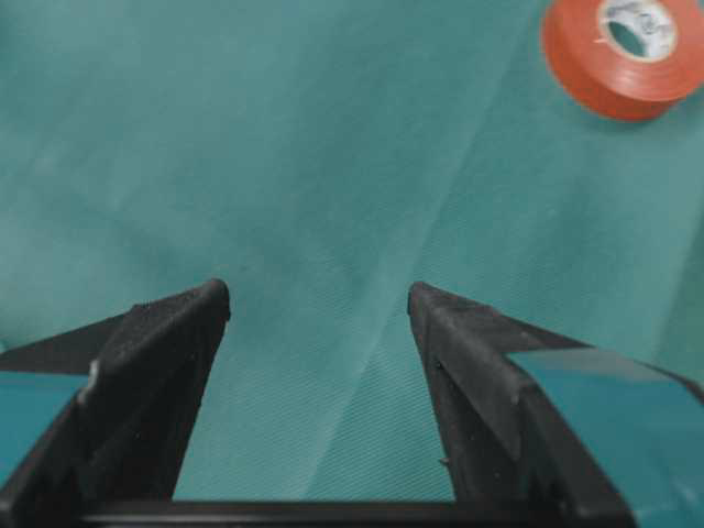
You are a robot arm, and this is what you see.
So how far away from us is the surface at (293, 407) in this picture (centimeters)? Roughly 25.7 centimeters.
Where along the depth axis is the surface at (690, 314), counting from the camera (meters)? Roughly 0.298 meters.
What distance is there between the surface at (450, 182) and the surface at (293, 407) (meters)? Roughly 0.113 meters.
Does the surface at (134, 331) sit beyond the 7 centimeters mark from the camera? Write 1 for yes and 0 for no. 1
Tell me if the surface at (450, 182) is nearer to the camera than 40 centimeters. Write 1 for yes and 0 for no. 1
